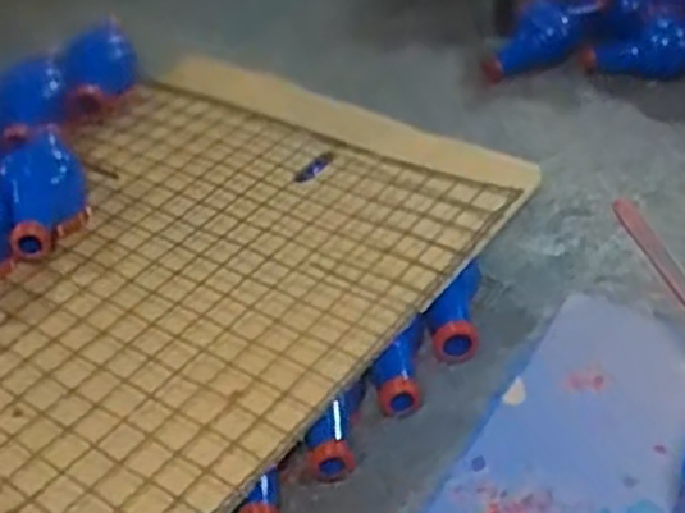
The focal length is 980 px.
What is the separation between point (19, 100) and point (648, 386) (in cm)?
91.5

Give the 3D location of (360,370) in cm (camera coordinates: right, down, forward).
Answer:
(1.7, 10.7, 92.7)

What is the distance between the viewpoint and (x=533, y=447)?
0.651 metres

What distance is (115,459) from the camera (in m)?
0.858

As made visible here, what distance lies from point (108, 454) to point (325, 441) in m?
0.192

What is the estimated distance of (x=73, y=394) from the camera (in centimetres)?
92.9

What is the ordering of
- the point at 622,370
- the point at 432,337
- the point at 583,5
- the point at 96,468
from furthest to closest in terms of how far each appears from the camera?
the point at 583,5 > the point at 432,337 > the point at 96,468 > the point at 622,370

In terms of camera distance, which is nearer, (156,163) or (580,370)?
(580,370)

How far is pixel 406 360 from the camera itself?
97.8 centimetres

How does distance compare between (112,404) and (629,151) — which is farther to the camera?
(629,151)

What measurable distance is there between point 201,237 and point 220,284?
0.075 m

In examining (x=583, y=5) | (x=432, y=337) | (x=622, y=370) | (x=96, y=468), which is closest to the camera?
(x=622, y=370)

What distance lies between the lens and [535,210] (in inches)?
46.76

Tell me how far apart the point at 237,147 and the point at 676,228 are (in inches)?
20.99

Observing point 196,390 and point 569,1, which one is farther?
point 569,1

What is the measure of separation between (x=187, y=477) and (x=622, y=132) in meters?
0.774

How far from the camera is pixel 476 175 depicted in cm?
107.9

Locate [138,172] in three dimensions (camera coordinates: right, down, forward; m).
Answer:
(-0.242, -0.101, 1.173)

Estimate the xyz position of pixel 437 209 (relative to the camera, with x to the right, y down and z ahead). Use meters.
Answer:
(0.102, -0.051, 1.054)

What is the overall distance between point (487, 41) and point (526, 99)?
125 millimetres

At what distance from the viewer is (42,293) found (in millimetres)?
1026

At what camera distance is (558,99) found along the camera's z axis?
1.359 meters

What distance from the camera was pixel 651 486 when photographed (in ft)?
2.012
